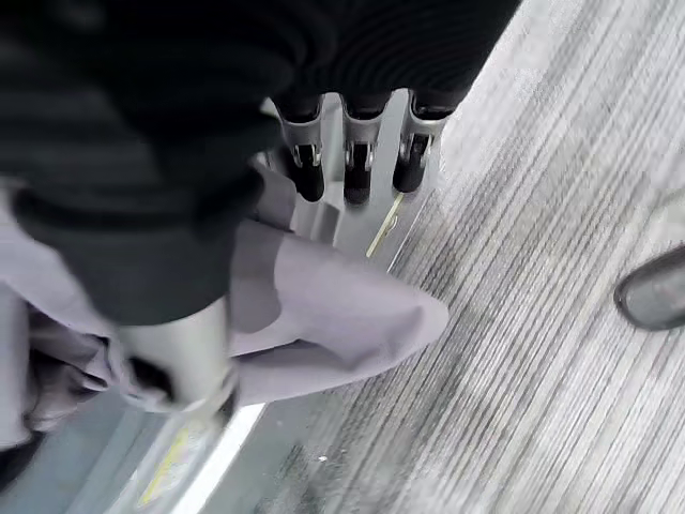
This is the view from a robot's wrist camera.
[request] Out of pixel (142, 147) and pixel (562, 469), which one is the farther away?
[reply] That would be pixel (562, 469).
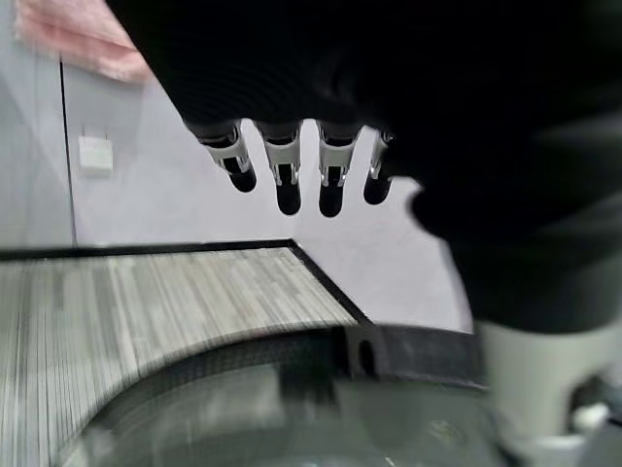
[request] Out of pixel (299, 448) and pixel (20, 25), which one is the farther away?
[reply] That would be pixel (20, 25).
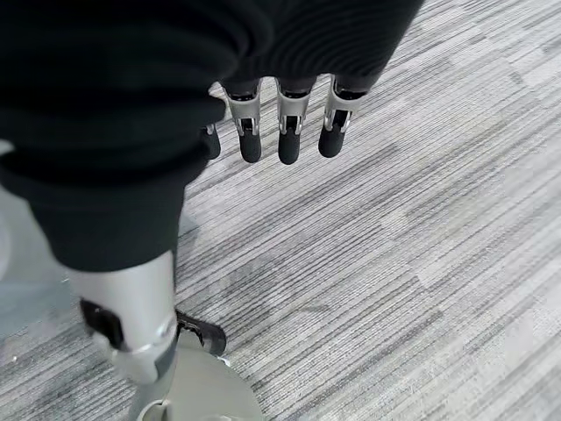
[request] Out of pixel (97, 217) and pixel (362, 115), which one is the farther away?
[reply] That would be pixel (362, 115).
